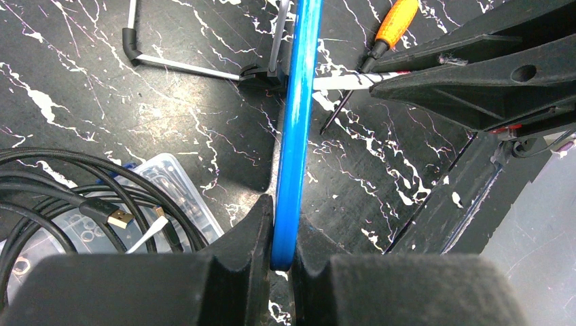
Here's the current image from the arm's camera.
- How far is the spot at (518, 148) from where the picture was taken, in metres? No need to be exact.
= 0.41
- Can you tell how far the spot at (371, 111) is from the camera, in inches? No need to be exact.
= 13
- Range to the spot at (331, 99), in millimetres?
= 318
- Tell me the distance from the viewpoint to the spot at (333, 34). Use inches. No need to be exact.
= 12
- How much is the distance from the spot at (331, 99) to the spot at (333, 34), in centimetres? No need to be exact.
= 7
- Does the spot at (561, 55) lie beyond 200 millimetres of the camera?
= No
